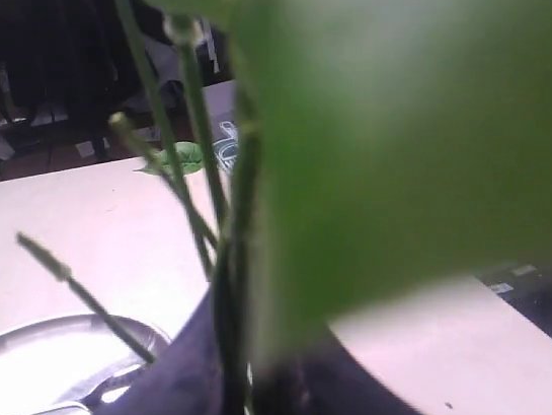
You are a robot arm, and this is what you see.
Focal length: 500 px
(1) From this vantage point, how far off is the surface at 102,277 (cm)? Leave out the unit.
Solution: 46.3
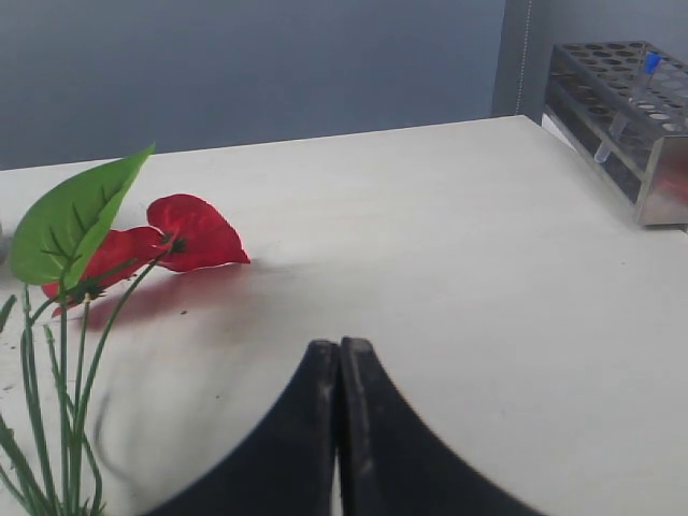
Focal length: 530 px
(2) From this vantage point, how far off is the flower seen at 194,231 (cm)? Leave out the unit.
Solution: 40.3
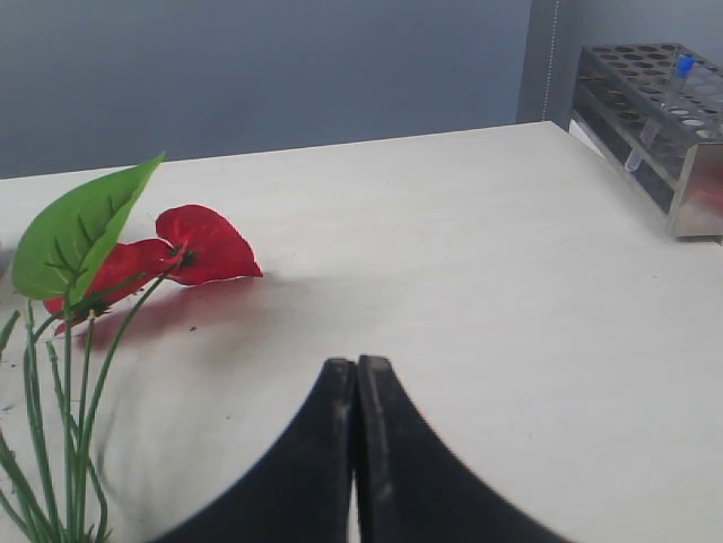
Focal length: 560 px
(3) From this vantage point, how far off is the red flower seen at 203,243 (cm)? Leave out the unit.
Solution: 40.2
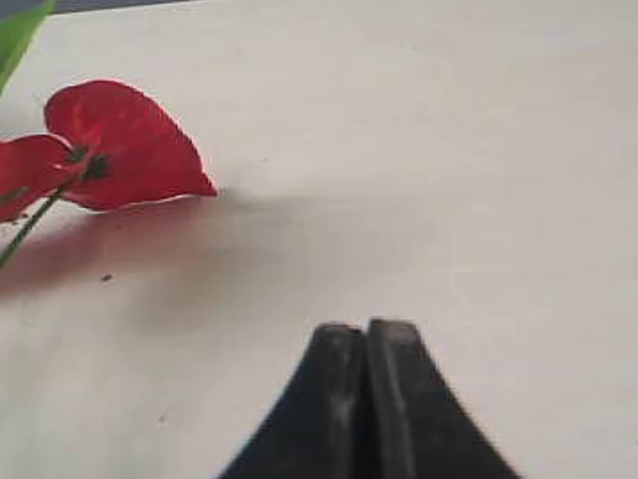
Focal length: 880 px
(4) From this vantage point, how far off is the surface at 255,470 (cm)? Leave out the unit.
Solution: 8.3
